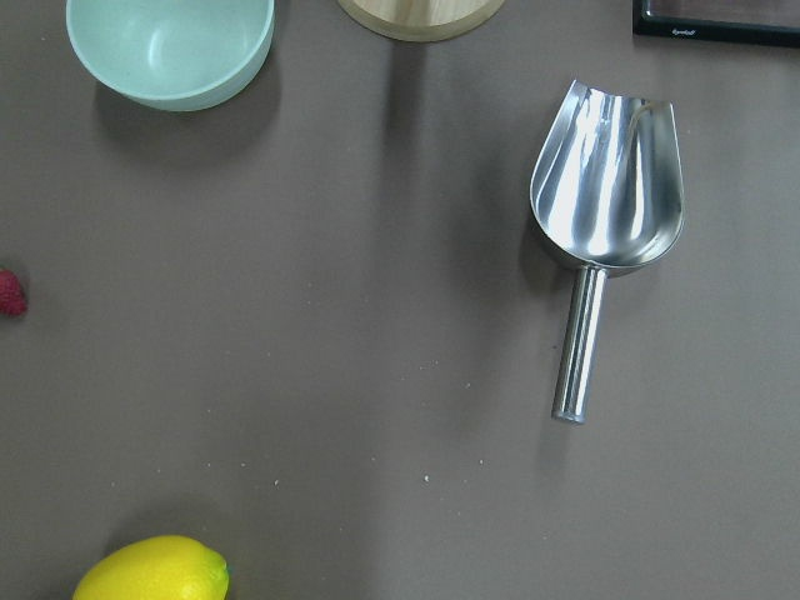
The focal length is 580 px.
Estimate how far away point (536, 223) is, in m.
0.359
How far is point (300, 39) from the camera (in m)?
0.426
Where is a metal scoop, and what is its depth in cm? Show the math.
Position in the image: (606, 184)
Endpoints: (554, 254), (674, 242)
Size in pixels = sqrt((674 - 554)^2 + (254 - 242)^2) = 121 px
Real size ≈ 7.4 cm
Depth = focal length * real size / size in pixels = 580 * 7.4 / 121 = 35.5 cm
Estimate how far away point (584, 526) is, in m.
0.368
